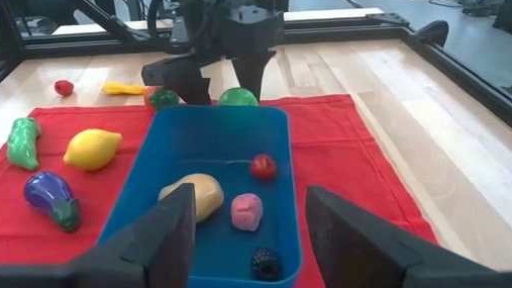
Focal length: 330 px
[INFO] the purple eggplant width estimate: 31 millimeters
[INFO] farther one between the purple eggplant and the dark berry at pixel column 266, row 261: the purple eggplant
